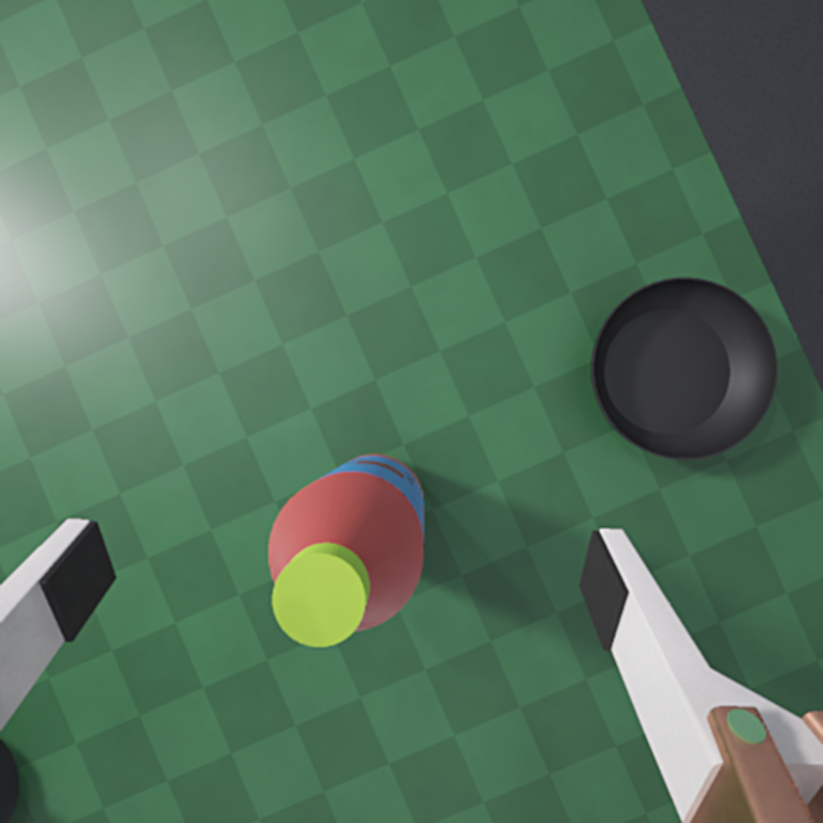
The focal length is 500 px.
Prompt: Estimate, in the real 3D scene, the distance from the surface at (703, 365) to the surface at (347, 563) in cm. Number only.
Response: 28.4

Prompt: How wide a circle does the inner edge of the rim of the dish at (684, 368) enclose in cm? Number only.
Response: 11.1

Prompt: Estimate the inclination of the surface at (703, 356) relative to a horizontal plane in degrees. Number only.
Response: 0

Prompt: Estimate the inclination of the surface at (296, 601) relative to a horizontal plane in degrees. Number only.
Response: 0

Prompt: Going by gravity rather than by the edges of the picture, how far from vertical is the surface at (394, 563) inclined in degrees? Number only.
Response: 30

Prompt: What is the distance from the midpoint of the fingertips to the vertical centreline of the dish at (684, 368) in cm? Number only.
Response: 18.8

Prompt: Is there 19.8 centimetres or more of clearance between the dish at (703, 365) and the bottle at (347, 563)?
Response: Nope.

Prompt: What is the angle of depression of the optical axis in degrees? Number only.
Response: 88

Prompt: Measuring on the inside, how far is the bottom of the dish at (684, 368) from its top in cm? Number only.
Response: 2.2

